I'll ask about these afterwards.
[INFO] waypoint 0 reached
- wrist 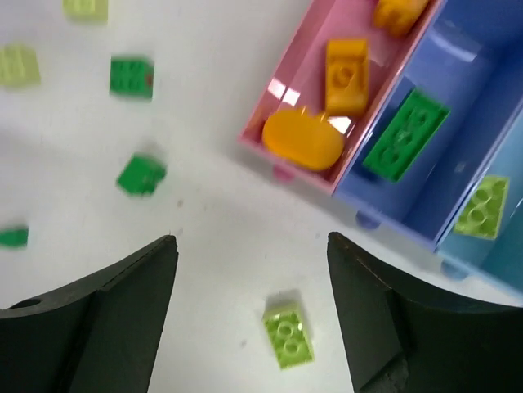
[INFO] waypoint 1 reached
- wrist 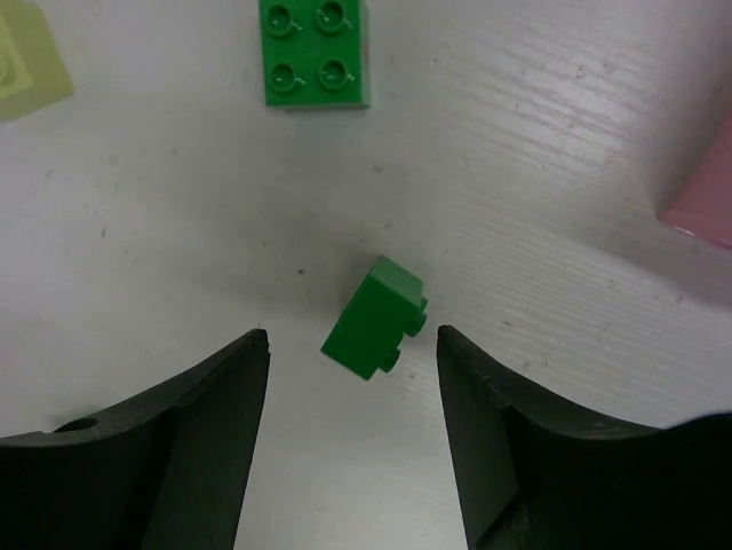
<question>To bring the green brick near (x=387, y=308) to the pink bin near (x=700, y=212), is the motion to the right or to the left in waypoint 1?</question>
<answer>Right</answer>
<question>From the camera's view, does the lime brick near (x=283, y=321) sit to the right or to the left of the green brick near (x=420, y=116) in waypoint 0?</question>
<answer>Left</answer>
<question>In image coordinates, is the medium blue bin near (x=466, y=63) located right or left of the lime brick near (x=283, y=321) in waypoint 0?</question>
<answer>Right</answer>
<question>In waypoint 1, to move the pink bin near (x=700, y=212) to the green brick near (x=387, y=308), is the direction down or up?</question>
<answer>Down</answer>
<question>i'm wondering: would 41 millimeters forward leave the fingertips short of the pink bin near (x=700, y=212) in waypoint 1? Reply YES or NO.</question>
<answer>NO</answer>
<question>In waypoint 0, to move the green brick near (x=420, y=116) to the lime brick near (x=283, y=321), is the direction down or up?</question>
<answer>Down</answer>
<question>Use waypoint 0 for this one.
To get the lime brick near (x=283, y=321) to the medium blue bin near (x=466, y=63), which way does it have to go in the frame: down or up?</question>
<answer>Up</answer>
